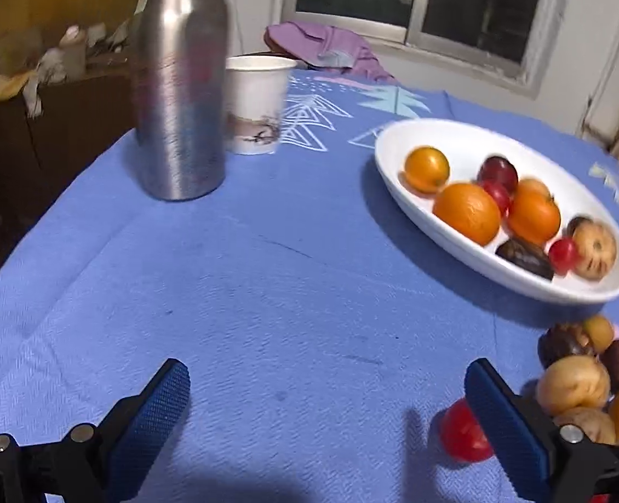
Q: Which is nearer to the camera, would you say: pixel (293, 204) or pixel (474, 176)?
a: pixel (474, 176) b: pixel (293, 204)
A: b: pixel (293, 204)
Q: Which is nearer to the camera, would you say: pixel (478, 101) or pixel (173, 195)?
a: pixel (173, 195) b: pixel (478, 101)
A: a: pixel (173, 195)
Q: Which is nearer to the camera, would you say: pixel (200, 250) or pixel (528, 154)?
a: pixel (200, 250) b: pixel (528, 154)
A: a: pixel (200, 250)
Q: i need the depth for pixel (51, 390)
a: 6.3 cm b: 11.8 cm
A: b: 11.8 cm
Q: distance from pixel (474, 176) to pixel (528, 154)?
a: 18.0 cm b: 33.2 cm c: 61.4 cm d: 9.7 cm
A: d: 9.7 cm
